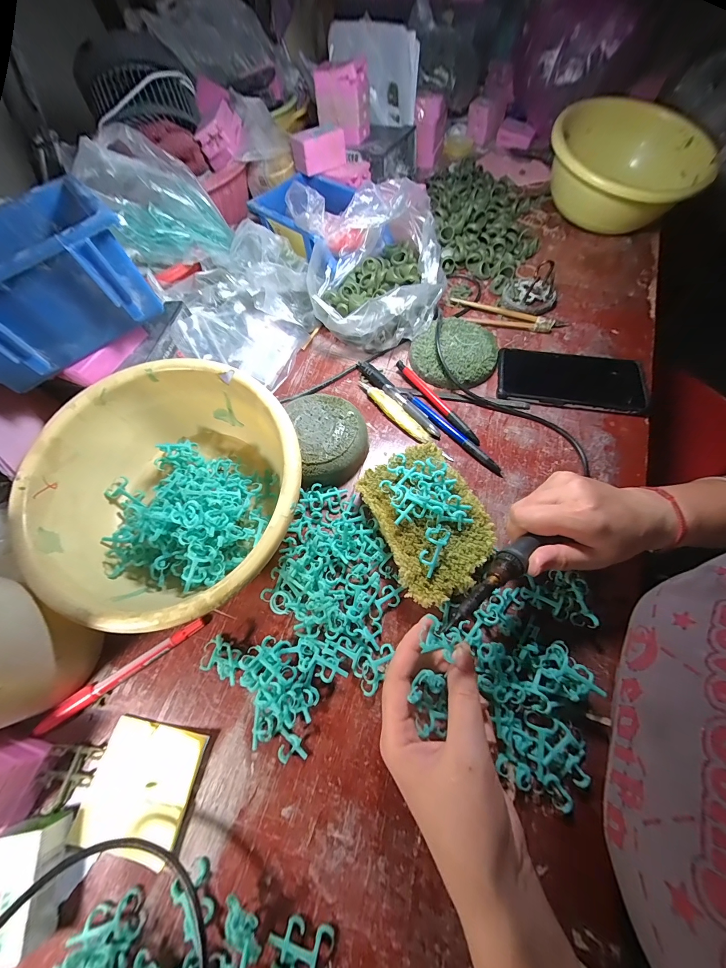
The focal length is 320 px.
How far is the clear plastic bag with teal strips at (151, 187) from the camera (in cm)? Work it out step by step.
Edges: (107, 124), (202, 262)
Actual size across the line of sight ~ 20.8 cm
Apparent size = sqrt((202 - 107)**2 + (262 - 124)**2) = 168 px
Distance from the camera = focal length * actual size / apparent size = 320 * 20.8 / 168 = 39.6 cm
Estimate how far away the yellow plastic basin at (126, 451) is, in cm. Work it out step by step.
Edges: (9, 495), (299, 495)
Actual size across the line of sight ~ 26.6 cm
Apparent size = 299 - 9 = 290 px
Distance from the camera = focal length * actual size / apparent size = 320 * 26.6 / 290 = 29.4 cm
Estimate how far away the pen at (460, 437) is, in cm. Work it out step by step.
Edges: (409, 395), (502, 476)
Actual size across the line of sight ~ 14.0 cm
Apparent size = sqrt((502 - 409)**2 + (476 - 395)**2) = 123 px
Distance from the camera = focal length * actual size / apparent size = 320 * 14.0 / 123 = 36.4 cm
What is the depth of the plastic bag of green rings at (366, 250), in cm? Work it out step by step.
Edges: (366, 183), (366, 352)
Actual size across the line of sight ~ 22.1 cm
Apparent size = 352 - 183 = 169 px
Distance from the camera = focal length * actual size / apparent size = 320 * 22.1 / 169 = 41.8 cm
